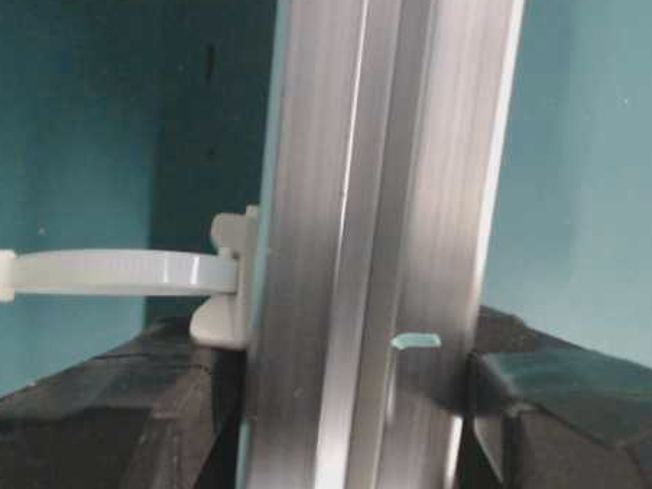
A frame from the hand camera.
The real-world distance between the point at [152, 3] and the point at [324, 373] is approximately 8.6 cm.
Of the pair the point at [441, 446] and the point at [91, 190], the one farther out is the point at [91, 190].
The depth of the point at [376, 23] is 11.2 cm.
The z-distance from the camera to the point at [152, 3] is 17.0 cm.
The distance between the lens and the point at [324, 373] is 11.7 cm.
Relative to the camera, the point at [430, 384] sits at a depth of 11.9 cm.
